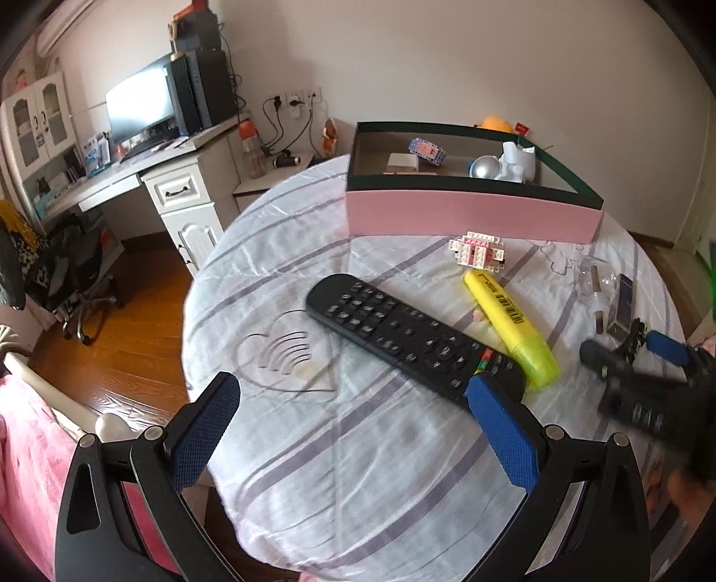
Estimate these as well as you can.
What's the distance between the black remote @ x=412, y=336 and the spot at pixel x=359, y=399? 4.7 cm
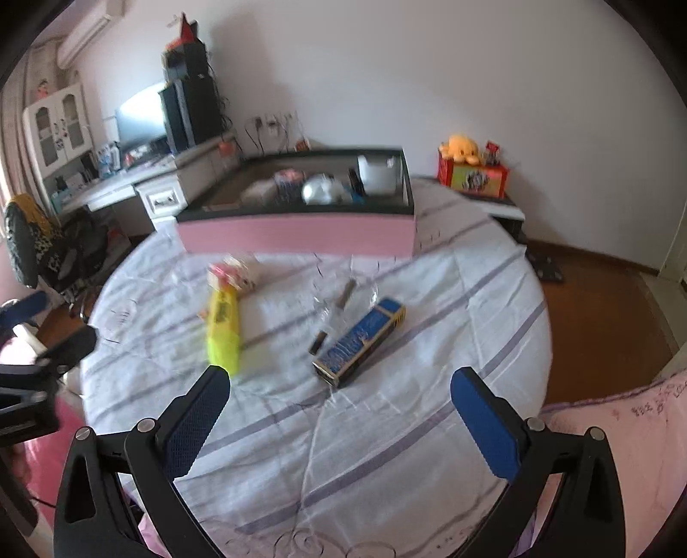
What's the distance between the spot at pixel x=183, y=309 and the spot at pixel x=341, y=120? 125.9 cm
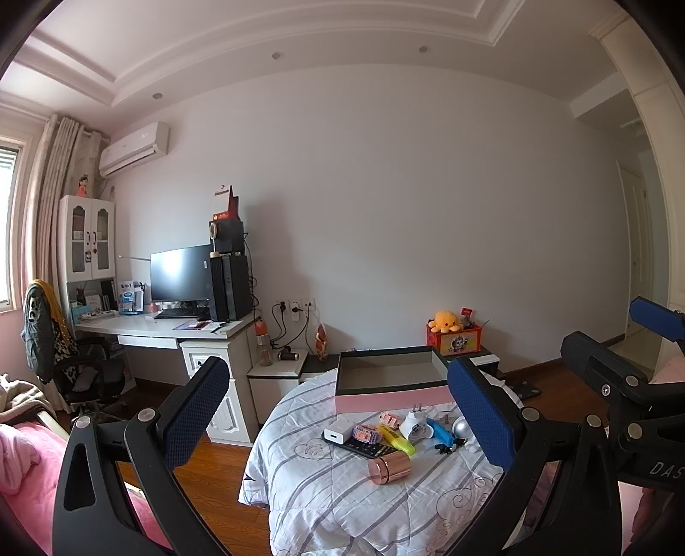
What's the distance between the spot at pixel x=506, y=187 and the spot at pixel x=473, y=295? 86.2 cm
